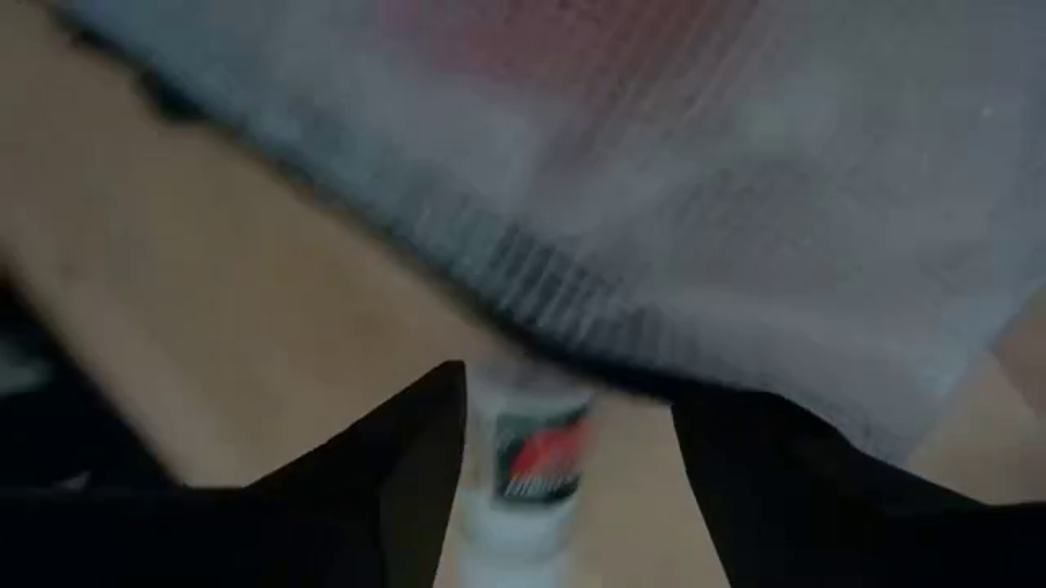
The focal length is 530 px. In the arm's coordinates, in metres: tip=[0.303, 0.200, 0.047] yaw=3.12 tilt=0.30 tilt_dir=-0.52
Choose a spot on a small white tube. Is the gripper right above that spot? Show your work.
Small white tube: pixel (523, 474)
Spot straight below the gripper: (602, 337)
Offset right in the picture ≈ -0.019 m
Offset up in the picture ≈ -0.037 m
Picture right, in the arm's axes = (cos(yaw), sin(yaw)) = (cos(3.12), sin(3.12)) = (-1.000, 0.022)
Picture up, in the arm's axes = (-sin(yaw), cos(yaw)) = (-0.022, -1.000)
Move = offset right × picture right + offset up × picture up = -0.019 × (-1.000, 0.022) + (-0.037) × (-0.022, -1.000) = (0.020, 0.037) m
Target = tip + move = (0.303, 0.200) + (0.020, 0.037) = (0.323, 0.237) m
Distance to move = √(0.020² + 0.037²) = 0.042 m
Lined up (within 0.02 m)? 0.042 ≥ 0.02, so no
